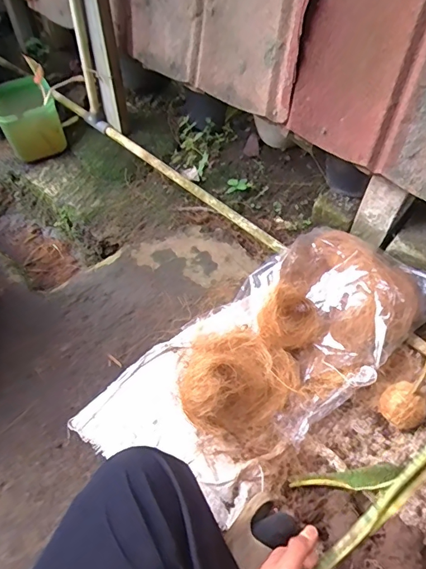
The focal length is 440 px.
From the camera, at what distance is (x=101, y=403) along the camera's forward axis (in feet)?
2.61

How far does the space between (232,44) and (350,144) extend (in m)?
0.31

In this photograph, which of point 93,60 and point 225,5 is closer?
point 225,5

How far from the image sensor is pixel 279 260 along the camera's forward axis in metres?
0.90

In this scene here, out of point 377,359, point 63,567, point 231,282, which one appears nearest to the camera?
point 63,567

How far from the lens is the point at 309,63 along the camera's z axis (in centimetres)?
76.6

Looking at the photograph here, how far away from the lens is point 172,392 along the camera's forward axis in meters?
0.79

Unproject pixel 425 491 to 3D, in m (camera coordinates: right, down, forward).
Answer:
(0.346, 0.337, 0.725)

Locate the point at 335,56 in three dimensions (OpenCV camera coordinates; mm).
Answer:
(203, -378, 730)

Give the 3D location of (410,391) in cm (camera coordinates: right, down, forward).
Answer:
(32.7, 17.7, 73.6)

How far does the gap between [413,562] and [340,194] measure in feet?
2.47

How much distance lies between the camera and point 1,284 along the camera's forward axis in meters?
0.94

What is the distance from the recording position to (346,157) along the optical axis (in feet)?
2.65

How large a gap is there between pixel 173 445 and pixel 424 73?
27.42 inches

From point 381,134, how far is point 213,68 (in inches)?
15.58

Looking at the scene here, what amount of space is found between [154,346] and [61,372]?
0.18 m

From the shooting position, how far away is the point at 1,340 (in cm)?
83.3

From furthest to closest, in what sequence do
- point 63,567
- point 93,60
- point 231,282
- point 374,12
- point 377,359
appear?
point 93,60, point 231,282, point 377,359, point 374,12, point 63,567

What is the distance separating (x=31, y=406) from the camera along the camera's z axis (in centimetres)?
78.7

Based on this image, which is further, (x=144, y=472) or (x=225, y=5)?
(x=225, y=5)

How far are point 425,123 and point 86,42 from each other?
31.84 inches

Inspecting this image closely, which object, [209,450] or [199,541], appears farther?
[209,450]

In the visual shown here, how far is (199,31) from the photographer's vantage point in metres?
0.89
